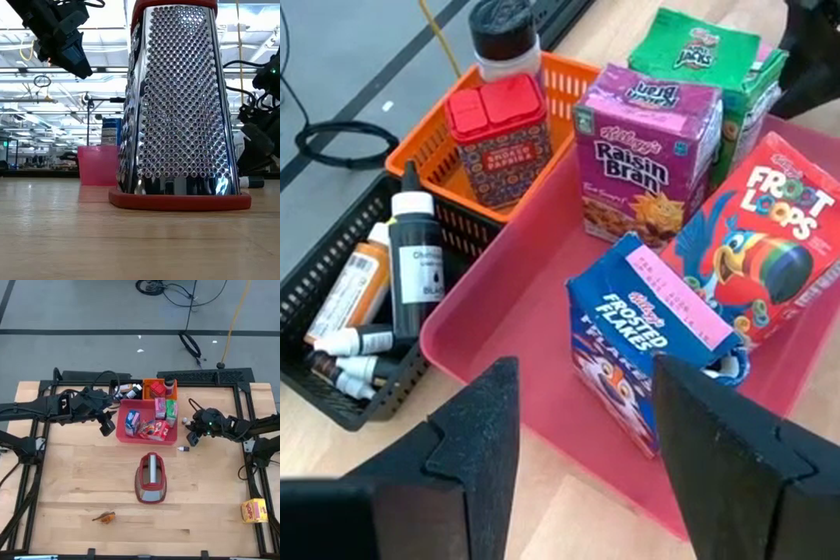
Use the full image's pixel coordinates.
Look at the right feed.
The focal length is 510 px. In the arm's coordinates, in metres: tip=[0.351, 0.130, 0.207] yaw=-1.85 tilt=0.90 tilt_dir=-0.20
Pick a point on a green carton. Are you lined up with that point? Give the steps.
Green carton: at (701, 45)
Where the gripper would land if lowered straight down: (593, 510)
Error right in the image: about 0.076 m
Error up in the image: about 0.221 m
Image right, in the arm's axes = (cos(yaw), sin(yaw)) = (cos(-1.85), sin(-1.85)) = (-0.276, -0.961)
Image up, in the arm's axes = (-sin(yaw), cos(yaw)) = (0.961, -0.276)
Move = error right * image right + error up * image up = 0.076 * (-0.276, -0.961) + 0.221 * (0.961, -0.276) = (0.191, -0.134) m
New position = tip + move = (0.351, 0.130) + (0.191, -0.134) = (0.542, -0.004) m
Distance to move = sqrt(0.191^2 + (-0.134)^2) = 0.233 m
Lined up (within 0.02 m)? 0.233 >= 0.02, so no
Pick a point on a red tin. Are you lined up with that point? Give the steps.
Red tin: at (500, 138)
Where the gripper would land if lowered straight down: (593, 510)
Error right in the image: about -0.048 m
Error up in the image: about 0.220 m
Image right, in the arm's axes = (cos(yaw), sin(yaw)) = (cos(-1.85), sin(-1.85)) = (-0.276, -0.961)
Image up, in the arm's axes = (-sin(yaw), cos(yaw)) = (0.961, -0.276)
Move = error right * image right + error up * image up = -0.048 * (-0.276, -0.961) + 0.220 * (0.961, -0.276) = (0.225, -0.015) m
New position = tip + move = (0.351, 0.130) + (0.225, -0.015) = (0.576, 0.115) m
Distance to move = sqrt(0.225^2 + (-0.015)^2) = 0.225 m
Lined up (within 0.02 m)? 0.225 >= 0.02, so no
